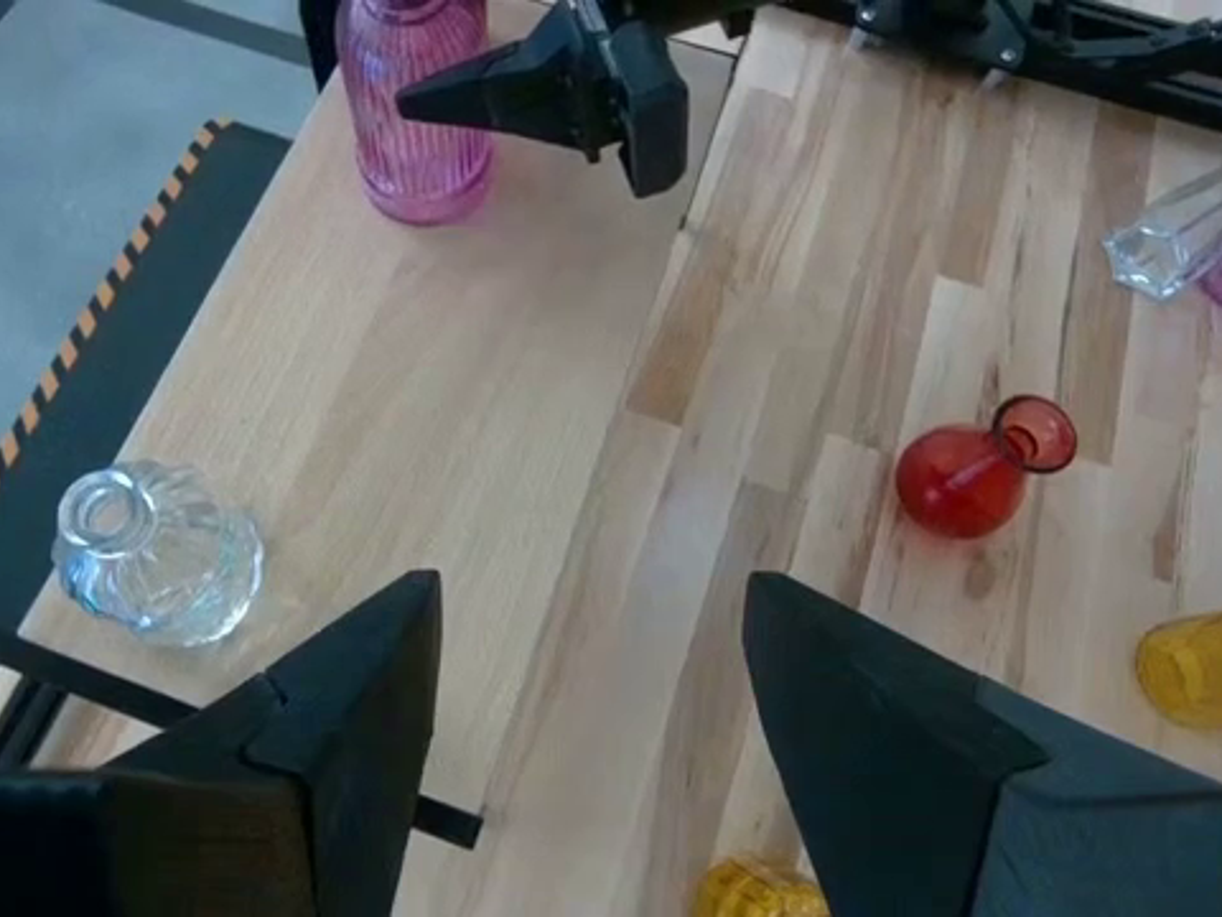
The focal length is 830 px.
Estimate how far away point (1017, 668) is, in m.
0.476
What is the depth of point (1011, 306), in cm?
56.3
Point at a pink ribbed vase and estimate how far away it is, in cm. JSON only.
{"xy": [426, 161], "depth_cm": 36.6}
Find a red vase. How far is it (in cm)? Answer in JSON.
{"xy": [968, 462], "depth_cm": 45.0}
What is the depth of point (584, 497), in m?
0.353
